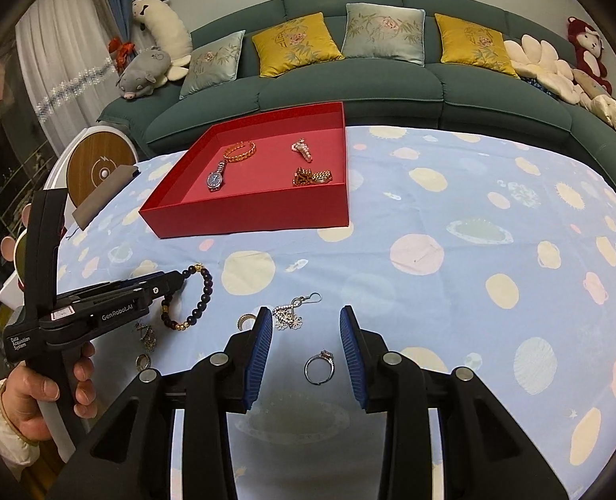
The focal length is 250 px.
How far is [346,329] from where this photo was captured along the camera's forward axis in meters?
0.109

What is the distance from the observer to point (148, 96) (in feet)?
3.161

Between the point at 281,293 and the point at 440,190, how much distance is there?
20.0 centimetres

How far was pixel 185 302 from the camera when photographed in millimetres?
205

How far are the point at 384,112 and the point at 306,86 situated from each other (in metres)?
0.302

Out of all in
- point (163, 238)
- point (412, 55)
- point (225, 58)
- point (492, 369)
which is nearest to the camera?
point (492, 369)

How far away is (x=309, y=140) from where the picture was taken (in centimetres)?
35.8

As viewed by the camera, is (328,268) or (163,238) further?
(163,238)

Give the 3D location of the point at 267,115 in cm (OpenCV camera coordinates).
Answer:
(-6.8, -22.6, 36.5)

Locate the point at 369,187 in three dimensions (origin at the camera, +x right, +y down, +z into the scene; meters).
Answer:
(0.068, -0.068, 0.258)

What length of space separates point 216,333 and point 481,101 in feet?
3.291

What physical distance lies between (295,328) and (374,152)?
25.1 centimetres

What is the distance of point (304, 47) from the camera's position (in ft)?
2.905

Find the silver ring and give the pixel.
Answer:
(320,366)

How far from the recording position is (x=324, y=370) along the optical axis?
14.9 centimetres

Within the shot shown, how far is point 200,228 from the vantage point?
0.821 ft

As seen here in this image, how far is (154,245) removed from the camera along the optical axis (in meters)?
0.271

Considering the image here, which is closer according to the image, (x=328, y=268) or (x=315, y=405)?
(x=315, y=405)
